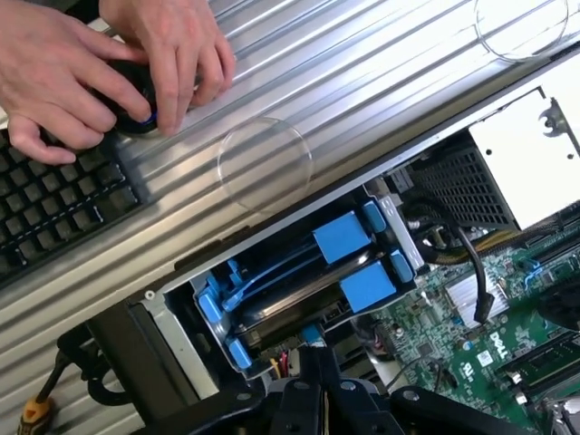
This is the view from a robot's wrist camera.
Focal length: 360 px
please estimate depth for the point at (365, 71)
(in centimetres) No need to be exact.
36 centimetres.
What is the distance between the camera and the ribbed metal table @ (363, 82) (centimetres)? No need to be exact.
36 centimetres.
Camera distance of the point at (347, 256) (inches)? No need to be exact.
8 inches.
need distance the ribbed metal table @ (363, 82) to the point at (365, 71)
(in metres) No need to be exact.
0.01 metres.
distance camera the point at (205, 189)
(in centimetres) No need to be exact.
36 centimetres.
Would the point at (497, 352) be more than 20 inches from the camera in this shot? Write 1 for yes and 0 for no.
0
